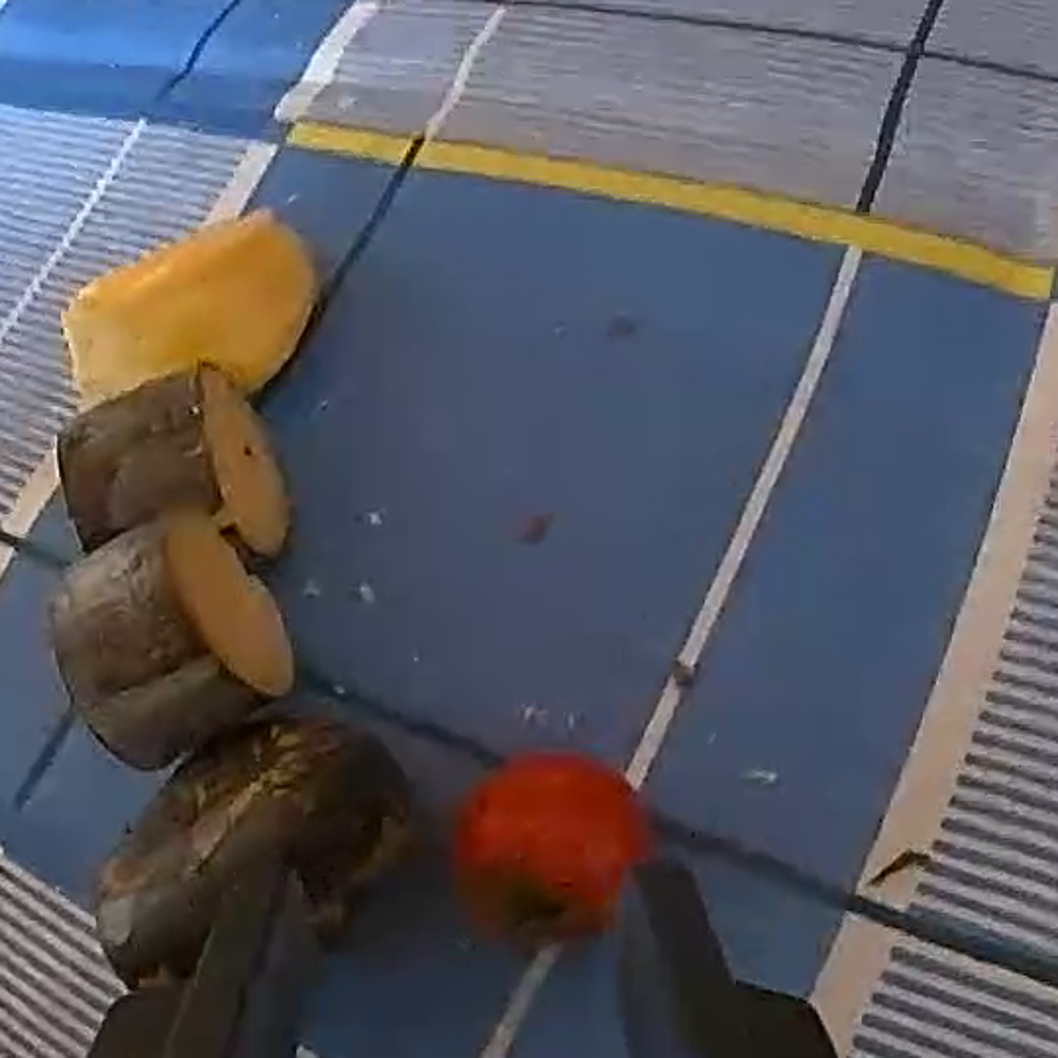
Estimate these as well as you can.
Question: how wide would u say the red tomato-like fruit at [556, 831] is
In millimeters, please. Reply in plain English.
Answer: Looks like 25 mm.

Question: teleop here, will the log at [163, 627] fit between the pads at 50 mm open?
Answer: yes

